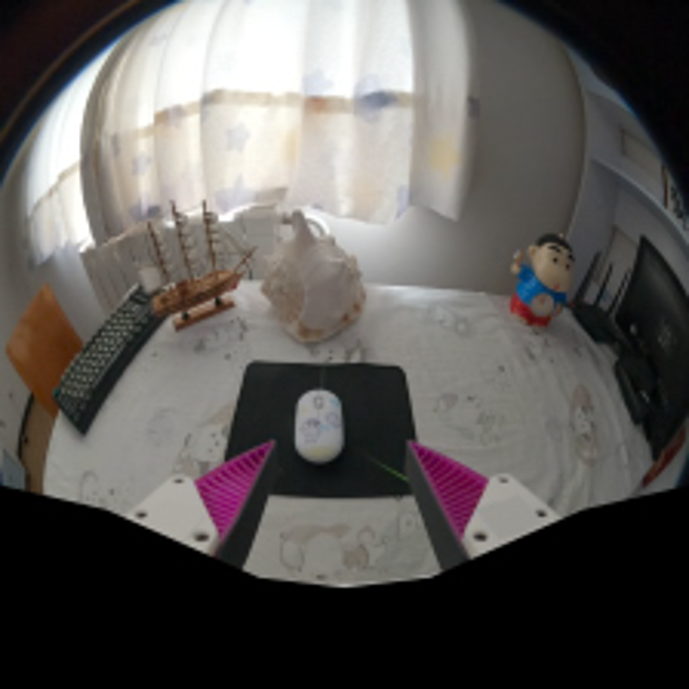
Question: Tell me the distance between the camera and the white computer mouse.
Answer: 32.1 centimetres

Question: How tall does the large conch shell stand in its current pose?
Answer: 14.2 centimetres

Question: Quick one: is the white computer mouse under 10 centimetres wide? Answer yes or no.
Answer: yes

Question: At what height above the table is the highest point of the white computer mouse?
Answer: 3.4 centimetres

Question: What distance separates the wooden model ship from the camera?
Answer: 43.2 centimetres

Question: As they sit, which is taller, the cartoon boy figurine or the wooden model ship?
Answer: the cartoon boy figurine

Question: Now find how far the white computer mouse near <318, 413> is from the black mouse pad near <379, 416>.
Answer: 9.2 centimetres

